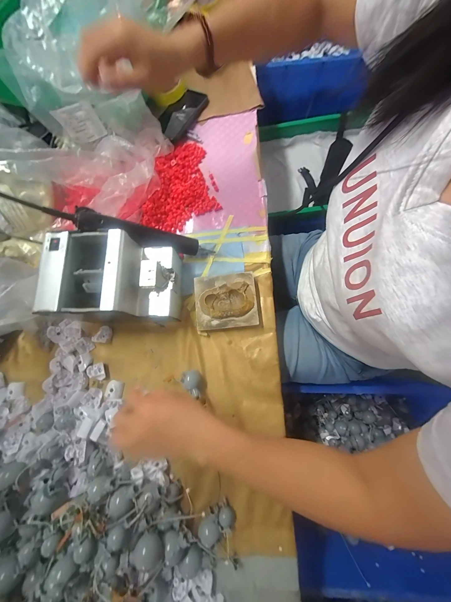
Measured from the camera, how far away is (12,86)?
0.503m

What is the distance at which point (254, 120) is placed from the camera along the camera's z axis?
528mm

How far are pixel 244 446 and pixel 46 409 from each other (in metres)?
0.412

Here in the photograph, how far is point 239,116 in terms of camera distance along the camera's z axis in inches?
20.96

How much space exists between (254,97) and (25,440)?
899 millimetres

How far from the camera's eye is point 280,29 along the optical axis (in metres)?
0.279

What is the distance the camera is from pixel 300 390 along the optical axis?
1.737ft

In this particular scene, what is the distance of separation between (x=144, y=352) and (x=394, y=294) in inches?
16.00

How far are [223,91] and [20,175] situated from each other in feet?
1.617

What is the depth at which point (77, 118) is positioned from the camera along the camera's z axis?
443 mm

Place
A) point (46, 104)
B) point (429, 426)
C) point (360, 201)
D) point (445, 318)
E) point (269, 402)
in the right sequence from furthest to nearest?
point (46, 104) → point (269, 402) → point (360, 201) → point (429, 426) → point (445, 318)

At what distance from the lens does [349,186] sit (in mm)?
237

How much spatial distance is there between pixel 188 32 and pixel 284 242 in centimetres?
41.1

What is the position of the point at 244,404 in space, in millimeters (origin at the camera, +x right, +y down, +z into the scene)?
(35, 187, 391)

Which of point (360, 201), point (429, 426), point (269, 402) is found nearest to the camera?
point (429, 426)

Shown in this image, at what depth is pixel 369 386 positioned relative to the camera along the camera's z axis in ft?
1.719

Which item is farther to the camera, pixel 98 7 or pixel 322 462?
pixel 98 7

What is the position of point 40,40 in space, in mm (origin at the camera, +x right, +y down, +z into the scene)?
(-317, -447, 372)

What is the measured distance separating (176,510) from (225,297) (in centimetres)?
36.2

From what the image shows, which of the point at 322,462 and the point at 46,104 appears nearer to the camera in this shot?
the point at 322,462

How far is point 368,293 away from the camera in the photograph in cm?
19.9

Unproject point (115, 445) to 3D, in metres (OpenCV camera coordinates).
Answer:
(-0.129, 0.169, 0.254)

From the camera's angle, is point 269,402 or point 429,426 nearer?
point 429,426
